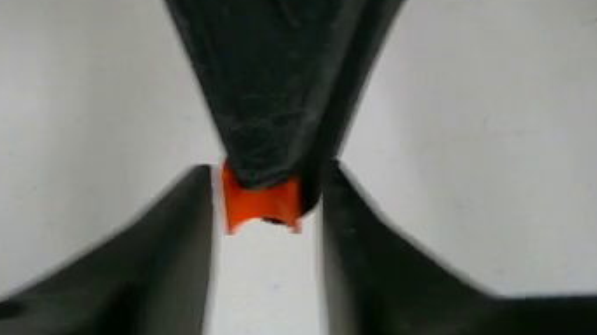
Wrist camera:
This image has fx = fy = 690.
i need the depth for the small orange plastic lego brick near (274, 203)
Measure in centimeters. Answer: About 14.7 cm from the camera.
